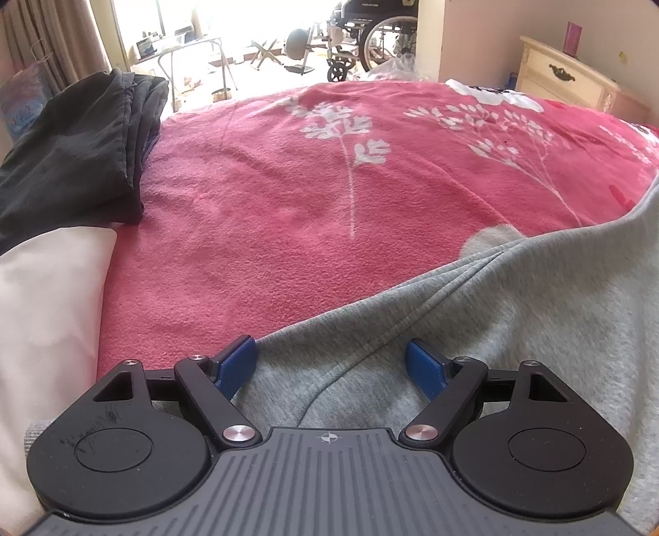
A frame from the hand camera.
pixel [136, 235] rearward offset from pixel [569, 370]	0.090 metres.
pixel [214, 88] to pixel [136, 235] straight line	2.053 metres.
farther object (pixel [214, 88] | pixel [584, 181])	Pixel [214, 88].
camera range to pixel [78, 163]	0.189 metres.
